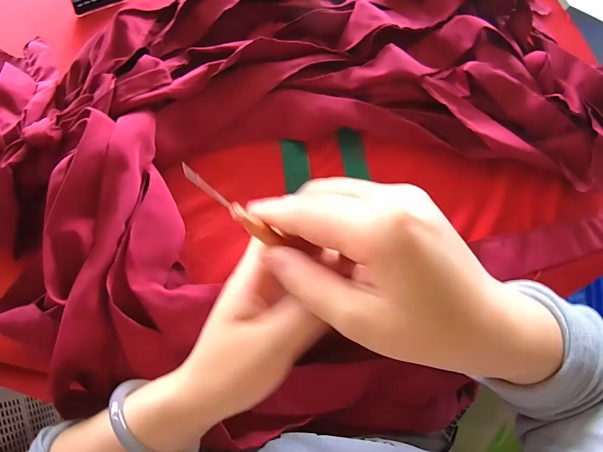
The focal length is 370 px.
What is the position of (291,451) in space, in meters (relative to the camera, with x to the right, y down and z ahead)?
(-0.007, 0.175, 0.252)

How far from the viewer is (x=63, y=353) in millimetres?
206

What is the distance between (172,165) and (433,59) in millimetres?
293

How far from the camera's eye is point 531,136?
1.103ft

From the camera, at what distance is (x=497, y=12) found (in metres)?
0.40

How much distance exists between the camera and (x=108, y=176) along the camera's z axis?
0.23 meters

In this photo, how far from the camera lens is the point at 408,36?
14.44 inches

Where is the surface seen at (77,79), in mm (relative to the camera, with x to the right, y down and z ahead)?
(-206, -138, 281)

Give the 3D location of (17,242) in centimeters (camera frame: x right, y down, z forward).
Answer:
(-23.0, 1.2, 23.9)

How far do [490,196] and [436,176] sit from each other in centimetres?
5.9

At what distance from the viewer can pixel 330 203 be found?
0.15 meters

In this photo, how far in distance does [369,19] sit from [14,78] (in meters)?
0.35

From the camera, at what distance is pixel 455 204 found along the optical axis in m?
0.32

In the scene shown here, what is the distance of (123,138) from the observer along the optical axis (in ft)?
0.77

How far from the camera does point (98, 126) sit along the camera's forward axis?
0.23m

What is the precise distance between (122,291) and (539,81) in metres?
0.47

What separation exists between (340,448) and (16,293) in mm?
287
